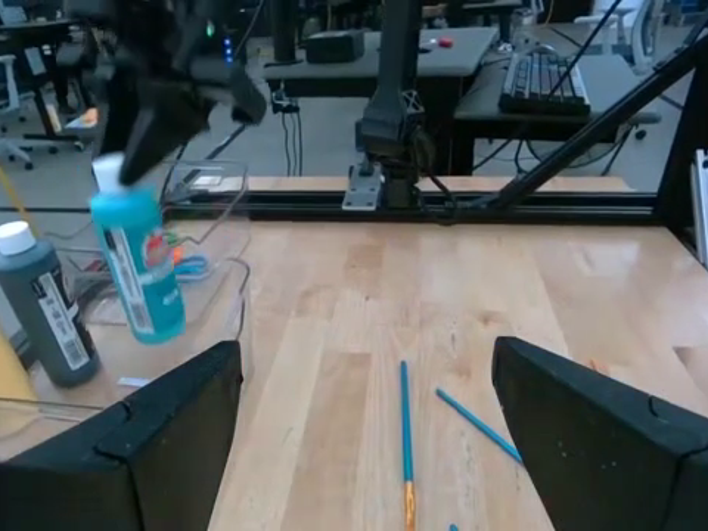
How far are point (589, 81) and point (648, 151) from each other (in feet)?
8.077

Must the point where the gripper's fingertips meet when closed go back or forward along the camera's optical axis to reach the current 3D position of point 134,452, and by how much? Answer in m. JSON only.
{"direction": "back", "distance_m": 0.052}

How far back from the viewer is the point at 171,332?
418 millimetres

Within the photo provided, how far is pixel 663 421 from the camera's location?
6.9 cm

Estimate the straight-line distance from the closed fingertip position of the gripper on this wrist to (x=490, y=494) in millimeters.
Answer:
295

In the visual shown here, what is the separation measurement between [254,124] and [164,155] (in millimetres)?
74

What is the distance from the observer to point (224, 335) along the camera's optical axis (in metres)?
0.508

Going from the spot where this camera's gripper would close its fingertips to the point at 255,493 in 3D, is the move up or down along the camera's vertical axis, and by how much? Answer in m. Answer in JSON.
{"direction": "down", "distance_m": 0.151}

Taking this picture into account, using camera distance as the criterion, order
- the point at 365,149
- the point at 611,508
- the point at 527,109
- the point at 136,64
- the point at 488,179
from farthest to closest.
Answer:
the point at 527,109 > the point at 488,179 > the point at 365,149 > the point at 136,64 > the point at 611,508

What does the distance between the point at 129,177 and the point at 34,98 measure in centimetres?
465.9

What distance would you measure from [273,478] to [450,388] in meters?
0.175

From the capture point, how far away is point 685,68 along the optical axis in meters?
0.580

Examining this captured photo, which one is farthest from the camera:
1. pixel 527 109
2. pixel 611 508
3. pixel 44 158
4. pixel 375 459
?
pixel 44 158

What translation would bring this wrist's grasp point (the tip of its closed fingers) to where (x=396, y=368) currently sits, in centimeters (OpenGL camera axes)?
(3.7, -7.8, -35.1)

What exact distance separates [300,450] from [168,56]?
0.316m

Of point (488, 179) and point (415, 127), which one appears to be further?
point (488, 179)

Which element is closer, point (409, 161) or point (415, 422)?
point (415, 422)

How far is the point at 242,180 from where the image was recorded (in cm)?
83.9

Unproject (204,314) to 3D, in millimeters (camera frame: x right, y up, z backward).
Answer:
(-173, -57, -540)

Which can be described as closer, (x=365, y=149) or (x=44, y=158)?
(x=365, y=149)

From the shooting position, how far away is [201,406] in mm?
78

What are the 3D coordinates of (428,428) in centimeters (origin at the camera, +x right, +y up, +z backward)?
(6.1, -13.5, -39.9)

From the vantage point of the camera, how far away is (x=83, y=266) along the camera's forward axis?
57.2 centimetres

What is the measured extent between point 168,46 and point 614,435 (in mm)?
361

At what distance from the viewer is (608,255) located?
0.621m

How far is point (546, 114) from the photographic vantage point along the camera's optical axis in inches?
35.93

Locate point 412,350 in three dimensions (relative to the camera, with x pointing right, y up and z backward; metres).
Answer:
(0.057, -0.085, -0.481)
